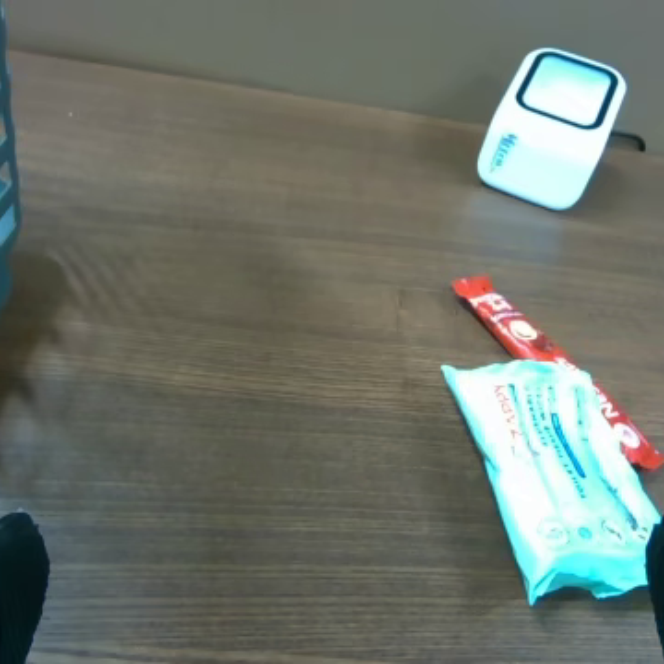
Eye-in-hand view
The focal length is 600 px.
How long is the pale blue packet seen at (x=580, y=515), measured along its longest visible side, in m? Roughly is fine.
approx. 0.12 m
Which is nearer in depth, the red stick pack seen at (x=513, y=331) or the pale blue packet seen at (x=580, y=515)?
the pale blue packet
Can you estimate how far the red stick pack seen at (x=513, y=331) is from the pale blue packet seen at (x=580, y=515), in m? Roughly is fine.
approx. 0.13 m
